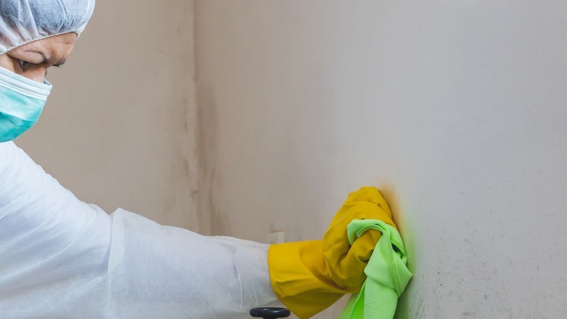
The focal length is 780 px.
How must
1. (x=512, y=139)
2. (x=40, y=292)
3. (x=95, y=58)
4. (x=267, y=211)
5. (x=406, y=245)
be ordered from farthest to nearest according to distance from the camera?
1. (x=95, y=58)
2. (x=267, y=211)
3. (x=40, y=292)
4. (x=406, y=245)
5. (x=512, y=139)

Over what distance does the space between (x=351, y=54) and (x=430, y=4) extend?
8.8 inches

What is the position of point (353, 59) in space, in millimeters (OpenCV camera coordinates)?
(108, -155, 1204)

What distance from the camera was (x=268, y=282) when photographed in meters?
1.23

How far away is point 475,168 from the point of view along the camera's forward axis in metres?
0.92

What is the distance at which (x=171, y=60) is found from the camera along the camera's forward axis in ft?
6.29

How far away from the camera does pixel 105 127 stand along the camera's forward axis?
1831mm

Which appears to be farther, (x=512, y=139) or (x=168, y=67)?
(x=168, y=67)

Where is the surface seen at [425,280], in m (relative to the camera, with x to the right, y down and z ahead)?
(0.19, 0.16, 1.04)

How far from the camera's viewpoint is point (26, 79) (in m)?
1.00

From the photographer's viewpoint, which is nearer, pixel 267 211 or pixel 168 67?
pixel 267 211

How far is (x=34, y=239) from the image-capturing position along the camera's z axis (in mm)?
1241

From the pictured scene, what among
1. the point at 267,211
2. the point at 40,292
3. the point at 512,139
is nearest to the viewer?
the point at 512,139

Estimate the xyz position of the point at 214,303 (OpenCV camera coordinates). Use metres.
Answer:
(-0.11, 0.23, 1.25)

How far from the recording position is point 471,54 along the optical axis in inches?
36.1

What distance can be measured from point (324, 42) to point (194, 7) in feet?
2.41

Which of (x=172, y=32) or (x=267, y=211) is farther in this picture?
(x=172, y=32)

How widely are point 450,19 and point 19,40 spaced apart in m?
0.54

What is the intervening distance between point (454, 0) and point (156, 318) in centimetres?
70

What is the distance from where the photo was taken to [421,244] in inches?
41.2

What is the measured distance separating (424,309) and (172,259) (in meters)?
0.43

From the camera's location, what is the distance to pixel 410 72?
3.46 ft

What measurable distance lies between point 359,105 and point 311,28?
0.21 meters
